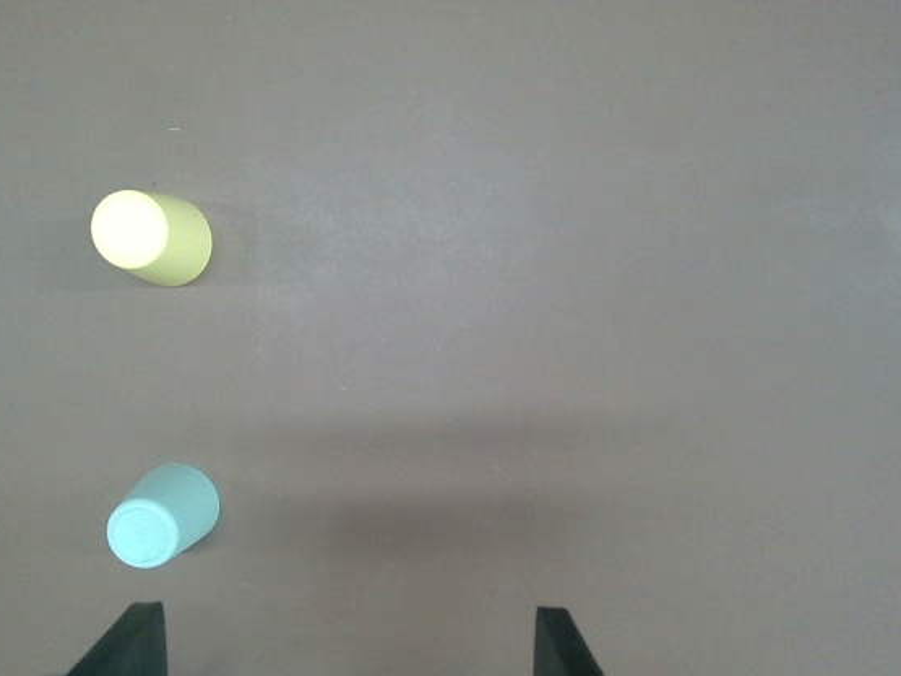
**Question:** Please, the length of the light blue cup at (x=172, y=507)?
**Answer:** about 100 mm

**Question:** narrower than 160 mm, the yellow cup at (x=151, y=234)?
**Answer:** yes

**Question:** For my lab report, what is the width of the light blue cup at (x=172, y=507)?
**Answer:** about 66 mm

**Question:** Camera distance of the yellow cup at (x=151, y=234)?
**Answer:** about 454 mm

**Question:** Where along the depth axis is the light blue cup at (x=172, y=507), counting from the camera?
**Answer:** about 497 mm

